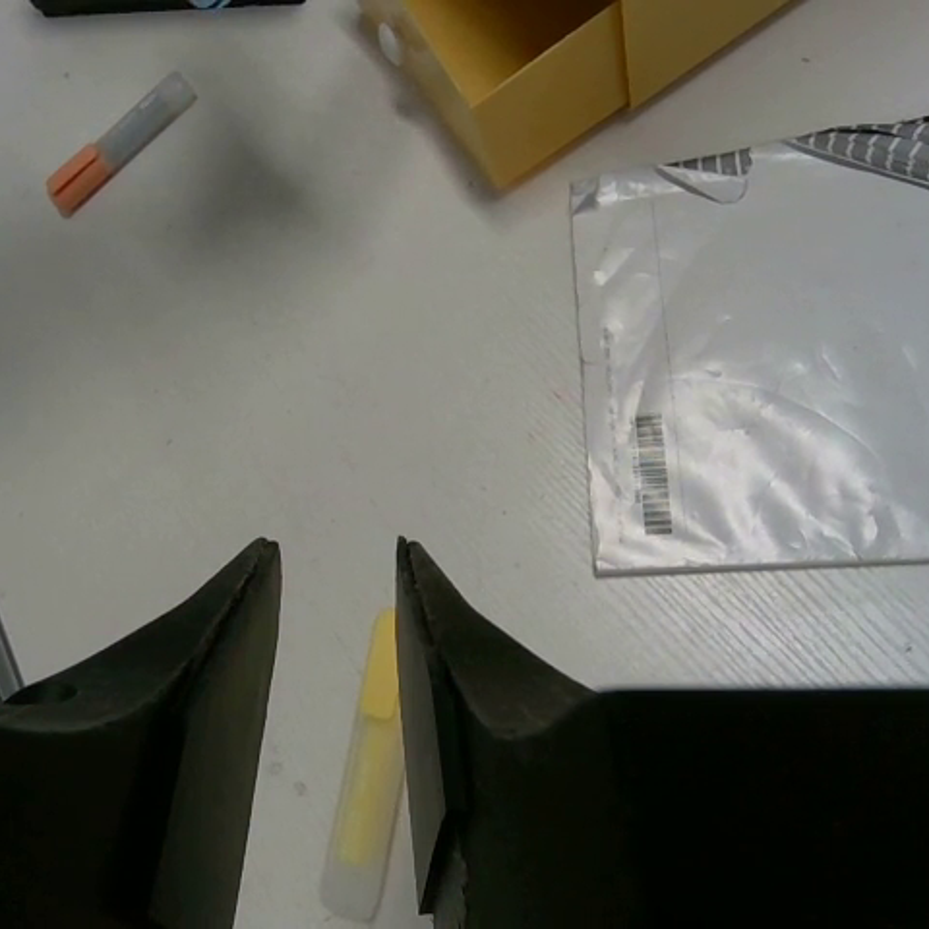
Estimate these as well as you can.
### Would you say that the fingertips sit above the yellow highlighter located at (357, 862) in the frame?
Yes.

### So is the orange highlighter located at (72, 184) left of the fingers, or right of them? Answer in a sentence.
For alignment with the orange highlighter located at (72, 184), the direction of travel is left.

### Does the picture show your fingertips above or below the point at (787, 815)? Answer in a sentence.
The fingertips appear above the point at (787, 815) in the picture.

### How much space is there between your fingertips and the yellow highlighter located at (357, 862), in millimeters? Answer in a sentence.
From the end effector fingertips to the yellow highlighter located at (357, 862) it is 199 millimeters.

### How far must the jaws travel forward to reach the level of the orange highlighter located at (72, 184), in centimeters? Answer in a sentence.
Looking down the gripper's axis, the fingertips are behind the orange highlighter located at (72, 184) by 37.5 centimeters.

